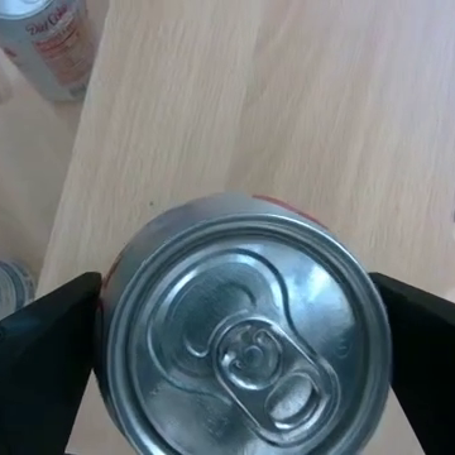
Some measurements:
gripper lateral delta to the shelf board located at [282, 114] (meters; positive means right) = 0.029
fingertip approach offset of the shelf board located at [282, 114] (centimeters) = 11.8
